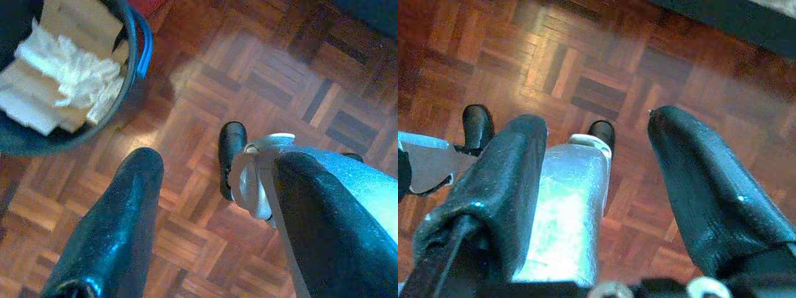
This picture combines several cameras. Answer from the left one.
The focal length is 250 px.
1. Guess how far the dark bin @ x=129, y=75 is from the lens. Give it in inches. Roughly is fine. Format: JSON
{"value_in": 13}
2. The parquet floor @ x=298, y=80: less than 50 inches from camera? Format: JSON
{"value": true}
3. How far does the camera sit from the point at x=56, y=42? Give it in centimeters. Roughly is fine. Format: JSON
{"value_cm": 44}
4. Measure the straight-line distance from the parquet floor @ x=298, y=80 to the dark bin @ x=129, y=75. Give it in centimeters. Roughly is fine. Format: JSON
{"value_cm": 45}
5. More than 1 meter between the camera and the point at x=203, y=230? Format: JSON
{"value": false}
